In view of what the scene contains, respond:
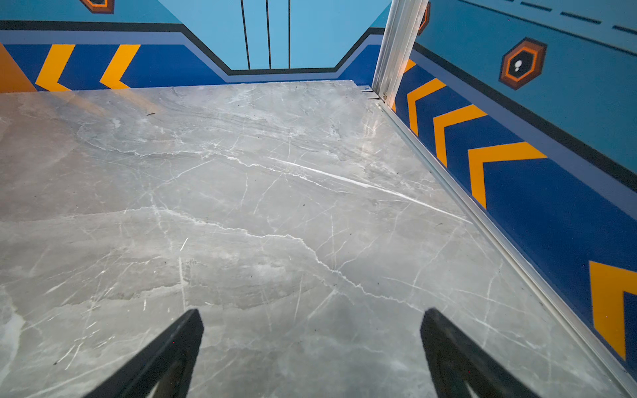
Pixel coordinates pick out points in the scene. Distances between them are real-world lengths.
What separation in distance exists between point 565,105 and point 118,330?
41.7 centimetres

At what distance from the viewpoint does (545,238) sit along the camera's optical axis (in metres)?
0.246

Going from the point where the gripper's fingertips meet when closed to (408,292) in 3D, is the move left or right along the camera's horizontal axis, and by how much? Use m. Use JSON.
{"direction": "right", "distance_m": 0.080}

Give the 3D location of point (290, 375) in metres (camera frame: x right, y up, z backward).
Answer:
(-0.012, -0.108, -0.141)

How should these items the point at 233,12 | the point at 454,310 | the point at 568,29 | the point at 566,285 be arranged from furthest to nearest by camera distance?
1. the point at 233,12
2. the point at 566,285
3. the point at 568,29
4. the point at 454,310

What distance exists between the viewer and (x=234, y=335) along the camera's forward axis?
15.2 cm

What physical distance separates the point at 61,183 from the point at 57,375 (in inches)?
6.88

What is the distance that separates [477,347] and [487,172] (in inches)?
11.89

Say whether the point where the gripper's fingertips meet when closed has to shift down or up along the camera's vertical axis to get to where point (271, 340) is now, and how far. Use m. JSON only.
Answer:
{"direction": "down", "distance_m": 0.044}

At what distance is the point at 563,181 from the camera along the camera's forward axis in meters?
0.226

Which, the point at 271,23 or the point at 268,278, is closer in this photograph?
the point at 268,278

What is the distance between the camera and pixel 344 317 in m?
0.165

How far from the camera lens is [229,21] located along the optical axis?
0.350 m

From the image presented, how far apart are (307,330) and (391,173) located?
18.9 cm

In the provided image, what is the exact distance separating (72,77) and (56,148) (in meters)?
0.167

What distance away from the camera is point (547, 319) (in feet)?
0.575

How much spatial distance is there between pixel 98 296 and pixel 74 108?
29.0 centimetres

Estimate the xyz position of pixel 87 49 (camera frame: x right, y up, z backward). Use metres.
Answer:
(-0.327, 0.197, -0.328)

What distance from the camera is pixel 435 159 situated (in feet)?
1.218

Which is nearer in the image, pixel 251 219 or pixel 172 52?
pixel 251 219

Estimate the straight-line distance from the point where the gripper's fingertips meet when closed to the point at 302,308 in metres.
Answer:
0.079

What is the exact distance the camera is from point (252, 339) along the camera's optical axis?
5.97 inches

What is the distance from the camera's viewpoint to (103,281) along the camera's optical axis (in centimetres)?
16.8

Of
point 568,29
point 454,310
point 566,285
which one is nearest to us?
point 454,310

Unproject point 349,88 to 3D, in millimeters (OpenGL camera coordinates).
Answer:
(71, 180, -415)

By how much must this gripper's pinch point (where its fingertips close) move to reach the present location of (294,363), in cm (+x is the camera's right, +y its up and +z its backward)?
(-0.9, -5.3, -5.1)

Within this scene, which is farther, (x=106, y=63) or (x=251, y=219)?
(x=106, y=63)
